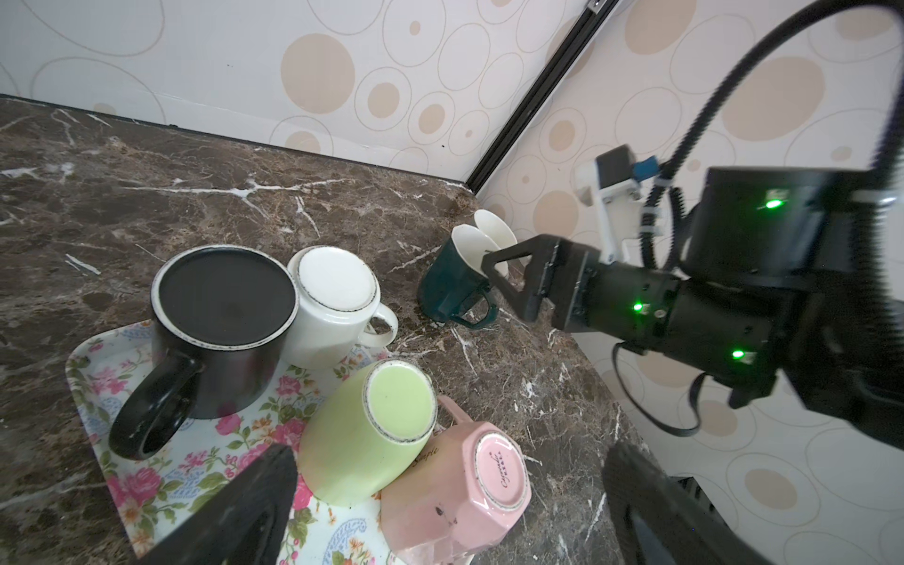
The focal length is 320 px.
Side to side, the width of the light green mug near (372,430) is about 7.0 cm.
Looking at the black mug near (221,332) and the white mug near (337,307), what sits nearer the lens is the black mug.
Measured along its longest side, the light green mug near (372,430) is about 12.1 cm.
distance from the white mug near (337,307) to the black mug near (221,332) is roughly 8.4 cm
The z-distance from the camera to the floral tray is 22.1 cm.
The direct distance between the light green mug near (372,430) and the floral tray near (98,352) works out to 20.3 cm.
